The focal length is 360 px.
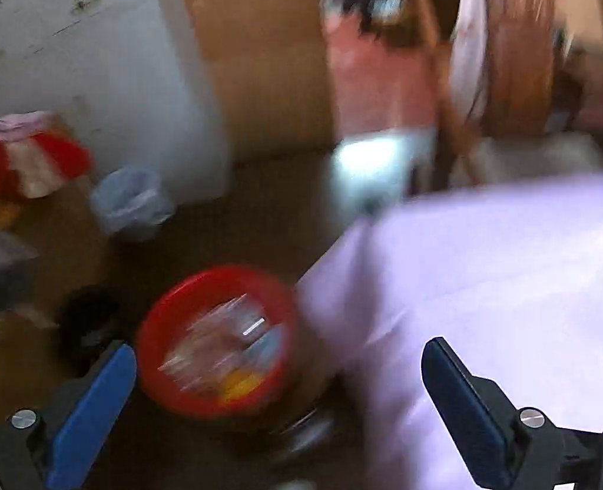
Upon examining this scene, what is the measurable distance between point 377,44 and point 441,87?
108.25 inches

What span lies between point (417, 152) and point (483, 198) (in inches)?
54.58

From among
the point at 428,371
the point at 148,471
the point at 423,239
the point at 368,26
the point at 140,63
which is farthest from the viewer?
the point at 368,26

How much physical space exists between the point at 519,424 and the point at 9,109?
1496mm

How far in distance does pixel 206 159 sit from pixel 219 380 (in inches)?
40.43

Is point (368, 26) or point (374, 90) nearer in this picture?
point (374, 90)

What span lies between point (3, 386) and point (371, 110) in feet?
7.255

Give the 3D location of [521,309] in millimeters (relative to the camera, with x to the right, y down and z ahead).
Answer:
(160, 47, 226)

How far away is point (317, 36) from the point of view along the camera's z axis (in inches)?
52.57

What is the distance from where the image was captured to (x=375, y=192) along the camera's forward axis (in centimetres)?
141.5

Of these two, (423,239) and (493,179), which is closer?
(423,239)

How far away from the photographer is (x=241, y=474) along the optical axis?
2.640 ft

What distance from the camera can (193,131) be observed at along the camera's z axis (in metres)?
1.203

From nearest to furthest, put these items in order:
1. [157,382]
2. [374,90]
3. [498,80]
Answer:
[157,382], [498,80], [374,90]

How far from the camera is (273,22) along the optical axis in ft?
4.150

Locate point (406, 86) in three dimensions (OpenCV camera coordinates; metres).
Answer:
(0.725, -1.074, 2.239)

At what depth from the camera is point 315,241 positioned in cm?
127.9

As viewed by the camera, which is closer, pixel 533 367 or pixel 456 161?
pixel 533 367

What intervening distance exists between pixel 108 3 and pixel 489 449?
1192 millimetres

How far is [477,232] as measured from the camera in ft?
0.884

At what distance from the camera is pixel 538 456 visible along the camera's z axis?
5.5cm

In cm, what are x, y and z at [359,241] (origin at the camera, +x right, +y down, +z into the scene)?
(4.5, -0.2, 28.0)

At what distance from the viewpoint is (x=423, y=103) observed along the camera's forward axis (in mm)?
2086
